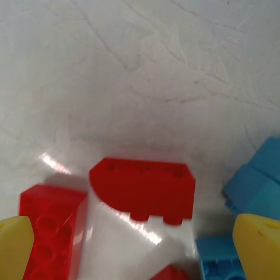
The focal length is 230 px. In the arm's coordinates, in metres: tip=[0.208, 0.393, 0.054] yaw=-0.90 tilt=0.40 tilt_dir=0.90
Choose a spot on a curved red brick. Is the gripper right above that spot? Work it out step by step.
Curved red brick: at (143, 186)
Going straight down, the gripper lands at: (134, 216)
Offset right in the picture ≈ 0.003 m
Offset up in the picture ≈ 0.014 m
Picture right, in the arm's axes = (cos(yaw), sin(yaw)) = (cos(-0.90), sin(-0.90)) = (0.622, -0.783)
Picture up, in the arm's axes = (-sin(yaw), cos(yaw)) = (0.783, 0.622)
Move = offset right · picture right + offset up · picture up = 0.003 · (0.622, -0.783) + 0.014 · (0.783, 0.622) = (0.013, 0.006) m
New position = tip + move = (0.208, 0.393) + (0.013, 0.006) = (0.221, 0.399) m
Length of the move = √(0.013² + 0.006²) = 0.014 m
Lined up (within 0.02 m)? 0.014 < 0.02, so yes
